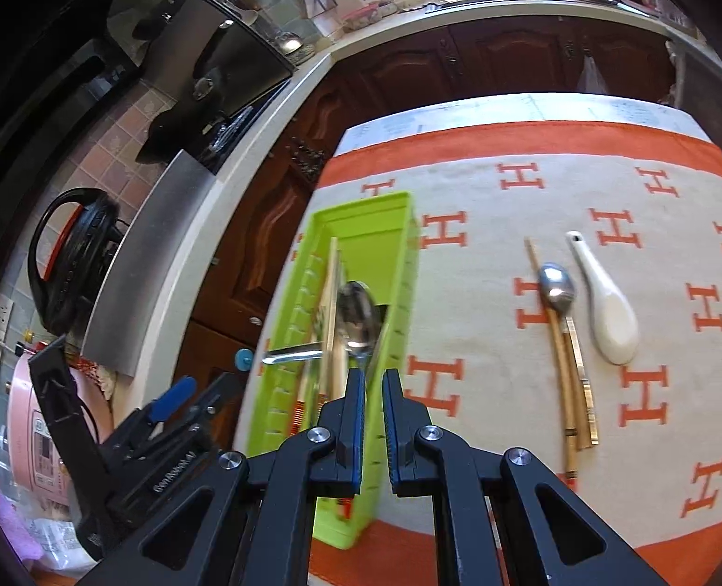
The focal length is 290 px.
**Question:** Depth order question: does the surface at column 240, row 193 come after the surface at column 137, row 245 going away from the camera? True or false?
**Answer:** True.

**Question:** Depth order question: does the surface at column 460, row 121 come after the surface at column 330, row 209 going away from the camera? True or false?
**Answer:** True.

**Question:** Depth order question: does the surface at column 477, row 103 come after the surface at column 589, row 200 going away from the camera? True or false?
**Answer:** True.

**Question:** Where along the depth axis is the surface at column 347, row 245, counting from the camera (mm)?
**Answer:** 328

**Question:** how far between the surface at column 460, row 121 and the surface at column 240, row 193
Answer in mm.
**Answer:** 360

